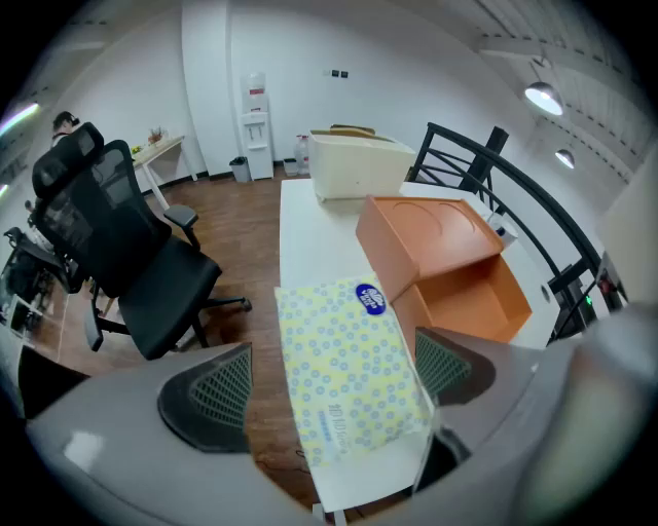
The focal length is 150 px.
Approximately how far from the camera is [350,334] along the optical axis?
0.567ft

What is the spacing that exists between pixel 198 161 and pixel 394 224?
246.7 cm

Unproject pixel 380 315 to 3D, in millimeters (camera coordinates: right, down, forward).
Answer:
(64, 71, 189)

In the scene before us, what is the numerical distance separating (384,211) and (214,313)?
1042 mm

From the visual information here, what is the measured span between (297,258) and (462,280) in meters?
0.29

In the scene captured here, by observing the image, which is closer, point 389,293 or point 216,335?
point 389,293

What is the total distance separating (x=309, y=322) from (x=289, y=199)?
25.4cm

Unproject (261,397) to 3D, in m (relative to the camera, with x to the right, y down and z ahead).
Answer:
(-0.352, 0.691, 0.596)

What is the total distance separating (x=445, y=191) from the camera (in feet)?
1.49

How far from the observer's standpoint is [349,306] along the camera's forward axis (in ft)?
0.63

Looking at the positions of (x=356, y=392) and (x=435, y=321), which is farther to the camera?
(x=435, y=321)

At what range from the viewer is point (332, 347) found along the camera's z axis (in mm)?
162

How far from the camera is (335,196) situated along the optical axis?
0.995 ft

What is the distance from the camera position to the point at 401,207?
0.23 metres

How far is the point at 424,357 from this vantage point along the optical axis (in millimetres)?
69

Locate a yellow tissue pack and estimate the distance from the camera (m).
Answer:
(350, 375), 0.145 m

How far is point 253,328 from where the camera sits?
0.78 m

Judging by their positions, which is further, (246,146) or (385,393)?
(246,146)
